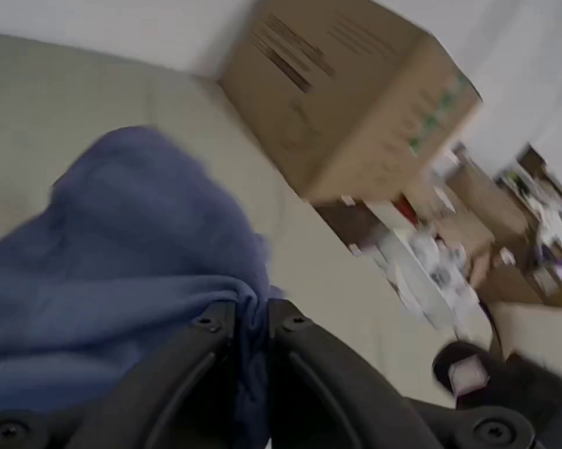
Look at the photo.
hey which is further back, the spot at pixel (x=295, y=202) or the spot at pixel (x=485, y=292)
The spot at pixel (x=485, y=292) is further away.
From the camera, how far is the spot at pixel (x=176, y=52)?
Around 92.6 cm.
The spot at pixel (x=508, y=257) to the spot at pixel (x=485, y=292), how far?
It's about 26.3 cm.
